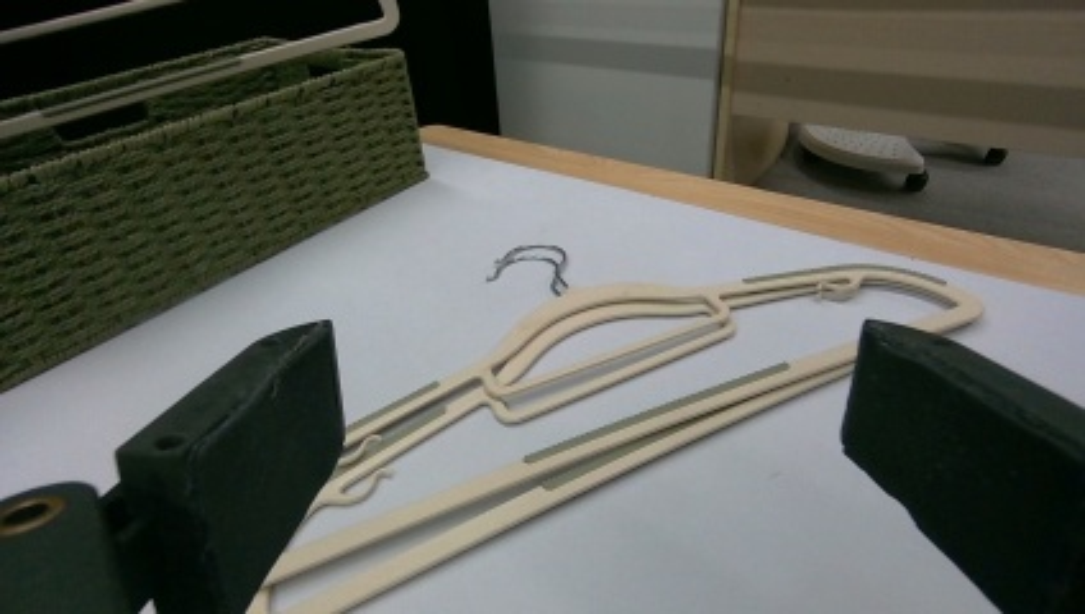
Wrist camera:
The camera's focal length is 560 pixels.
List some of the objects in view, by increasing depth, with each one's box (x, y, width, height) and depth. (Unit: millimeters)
beige clothes hanger: [266, 266, 717, 348], 262 mm
beige clothes hanger: [310, 266, 575, 248], 317 mm
green woven basket: [0, 41, 425, 350], 371 mm
office chair: [798, 125, 210, 67], 1630 mm

